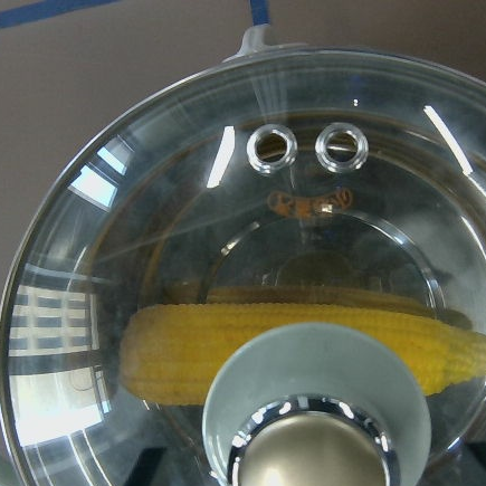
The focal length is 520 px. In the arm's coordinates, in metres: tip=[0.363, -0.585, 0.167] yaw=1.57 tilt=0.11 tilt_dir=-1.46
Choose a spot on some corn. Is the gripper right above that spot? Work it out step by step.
Corn: at (177, 346)
Where the gripper would land: (312, 458)
Offset right in the image ~ -0.062 m
Offset up in the image ~ 0.017 m
Image right, in the arm's axes = (cos(yaw), sin(yaw)) = (cos(1.57), sin(1.57)) = (0.001, 1.000)
Image up, in the arm's axes = (-sin(yaw), cos(yaw)) = (-1.000, 0.001)
Move = offset right * image right + offset up * image up = -0.062 * (0.001, 1.000) + 0.017 * (-1.000, 0.001) = (-0.017, -0.062) m
Target = tip + move = (0.363, -0.585) + (-0.017, -0.062) = (0.346, -0.647) m
Length of the move = sqrt((-0.017)**2 + (-0.062)**2) = 0.064 m
Lined up (within 0.02 m)? 0.064 >= 0.02, so no
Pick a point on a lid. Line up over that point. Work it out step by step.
Lid: at (268, 222)
Where the gripper would land: (312, 458)
Offset right in the image ~ -0.026 m
Offset up in the image ~ 0.071 m
Image right, in the arm's axes = (cos(yaw), sin(yaw)) = (cos(1.57), sin(1.57)) = (0.001, 1.000)
Image up, in the arm's axes = (-sin(yaw), cos(yaw)) = (-1.000, 0.001)
Move = offset right * image right + offset up * image up = -0.026 * (0.001, 1.000) + 0.071 * (-1.000, 0.001) = (-0.071, -0.026) m
Target = tip + move = (0.363, -0.585) + (-0.071, -0.026) = (0.292, -0.611) m
Length of the move = sqrt((-0.071)**2 + (-0.026)**2) = 0.076 m
Lined up before the move (within 0.02 m)? 0.076 >= 0.02, so no
